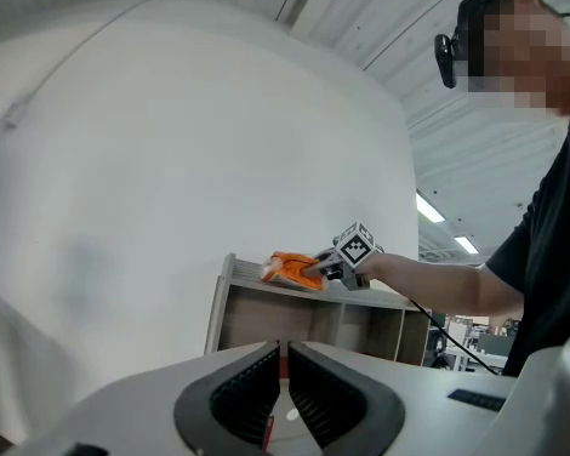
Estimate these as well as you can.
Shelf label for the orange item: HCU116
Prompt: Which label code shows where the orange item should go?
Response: Shelf label HCU116

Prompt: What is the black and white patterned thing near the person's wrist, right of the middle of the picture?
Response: It is a cube-shaped marker with black and white square patterns on its faces.

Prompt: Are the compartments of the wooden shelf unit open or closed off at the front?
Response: The compartments are open at the front.

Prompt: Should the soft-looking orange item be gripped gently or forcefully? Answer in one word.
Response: Gently

Prompt: Identify whichever of the spot at x=205, y=371 and the spot at x=189, y=318 lies farther from the camera.
Response: the spot at x=189, y=318

Prompt: Report the depth value at the point located at x=291, y=269. (in cm) No need to be exact. Say it as you would aloud.
Response: forty-six centimetres

